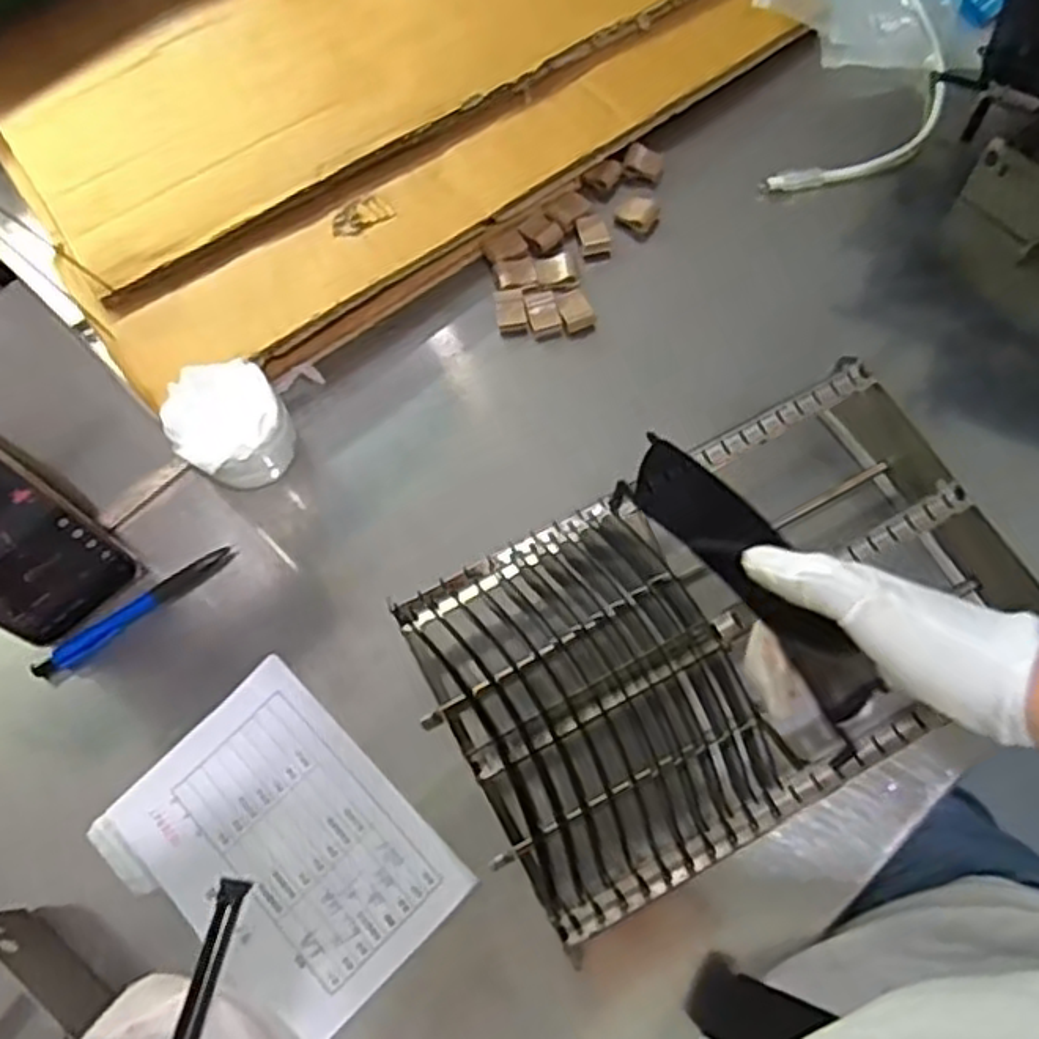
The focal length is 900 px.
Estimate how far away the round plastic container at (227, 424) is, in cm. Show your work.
Opposite edges: (161, 423), (293, 423)
True size across the line of sight ≈ 8.3 cm
Size in the image = 293 − 161 = 132 px
Depth = focal length × true size ÷ size in the image = 900 × 8.3 ÷ 132 = 56.6 cm
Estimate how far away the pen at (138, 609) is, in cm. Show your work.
Opposite edges: (37, 677), (229, 547)
True size across the line of sight ≈ 14.4 cm
Size in the image = √((229 − 37)² + (677 − 547)²) = 232 px
Depth = focal length × true size ÷ size in the image = 900 × 14.4 ÷ 232 = 55.9 cm
